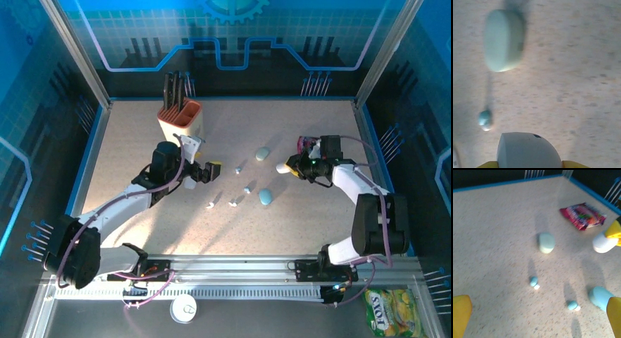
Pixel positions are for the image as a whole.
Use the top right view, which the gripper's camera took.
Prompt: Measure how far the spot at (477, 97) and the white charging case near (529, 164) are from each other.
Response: 9.0 inches

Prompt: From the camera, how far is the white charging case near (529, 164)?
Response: 3.1 inches

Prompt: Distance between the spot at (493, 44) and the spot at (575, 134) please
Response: 4.5 inches

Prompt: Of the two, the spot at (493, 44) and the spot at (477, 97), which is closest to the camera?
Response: the spot at (493, 44)

